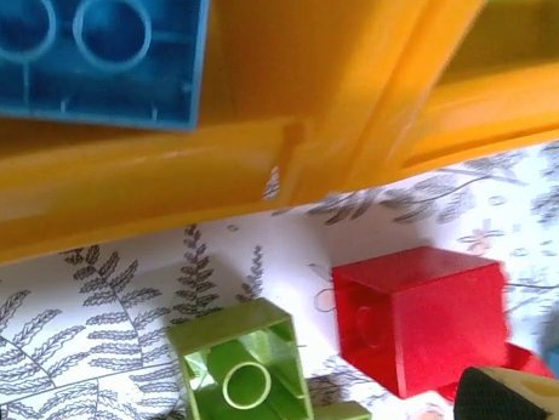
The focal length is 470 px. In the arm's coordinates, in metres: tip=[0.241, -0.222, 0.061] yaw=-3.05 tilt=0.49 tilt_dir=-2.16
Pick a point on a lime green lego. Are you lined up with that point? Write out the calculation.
Lime green lego: pixel (238, 352)
Spot straight below the gripper: (189, 346)
Gap right in the picture ≈ 0.014 m
Gap up in the picture ≈ -0.004 m
Picture right, in the arm's axes = (cos(yaw), sin(yaw)) = (cos(-3.05), sin(-3.05)) = (-0.996, -0.091)
Picture up, in the arm's axes = (-sin(yaw), cos(yaw)) = (0.091, -0.996)
Move = gap right · picture right + gap up · picture up = 0.014 · (-0.996, -0.091) + (-0.004) · (0.091, -0.996) = (-0.014, 0.003) m
Goal = tip + move = (0.241, -0.222) + (-0.014, 0.003) = (0.227, -0.219) m
Length of the move = √((-0.014)² + 0.003²) = 0.014 m
Lined up (within 0.02 m)? 0.014 < 0.02, so yes
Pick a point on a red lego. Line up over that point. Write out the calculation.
Red lego: pixel (421, 316)
Spot straight below the gripper: (189, 346)
Gap right in the picture ≈ 0.062 m
Gap up in the picture ≈ 0.004 m
Picture right, in the arm's axes = (cos(yaw), sin(yaw)) = (cos(-3.05), sin(-3.05)) = (-0.996, -0.091)
Picture up, in the arm's axes = (-sin(yaw), cos(yaw)) = (0.091, -0.996)
Move = gap right · picture right + gap up · picture up = 0.062 · (-0.996, -0.091) + 0.004 · (0.091, -0.996) = (-0.061, -0.010) m
Goal = tip + move = (0.241, -0.222) + (-0.061, -0.010) = (0.180, -0.232) m
Length of the move = √((-0.061)² + (-0.010)²) = 0.062 m
Lined up before moving (within 0.02 m)? 0.062 ≥ 0.02, so no
